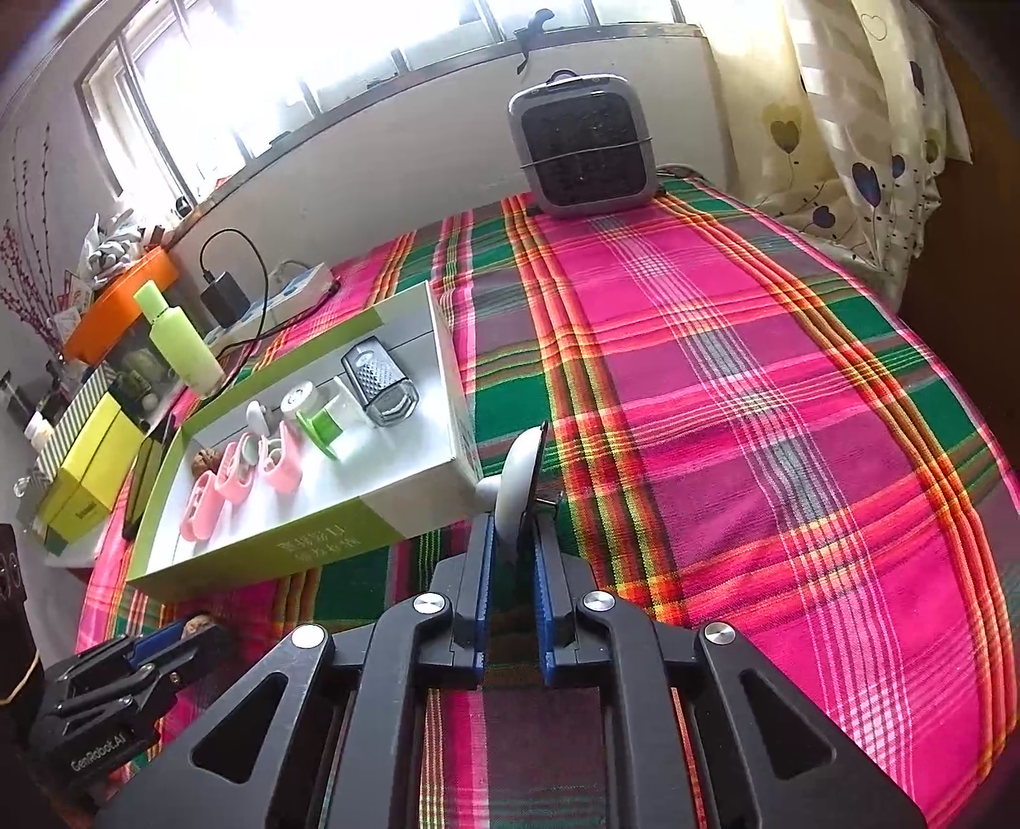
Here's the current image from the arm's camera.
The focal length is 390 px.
Is the small grater seen at (384, 389) small enough across to fit a 1.2cm opening? (Y/N)
Answer: N
